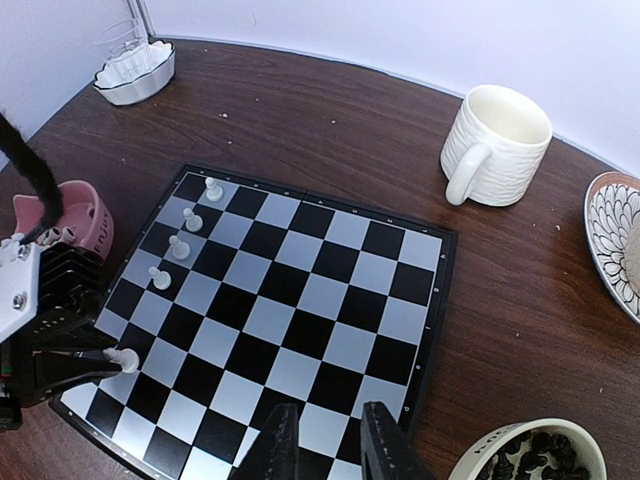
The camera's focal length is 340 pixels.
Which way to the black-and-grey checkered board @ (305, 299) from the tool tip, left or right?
Left.
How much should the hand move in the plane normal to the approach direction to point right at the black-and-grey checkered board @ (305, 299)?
1.7 cm to the left; 5.9 cm down.
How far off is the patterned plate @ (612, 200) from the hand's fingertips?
40.8 cm.
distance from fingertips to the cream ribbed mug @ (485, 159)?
24.5 cm.
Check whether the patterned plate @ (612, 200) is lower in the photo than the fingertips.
No.
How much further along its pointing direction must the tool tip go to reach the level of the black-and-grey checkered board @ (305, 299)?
15.3 cm.
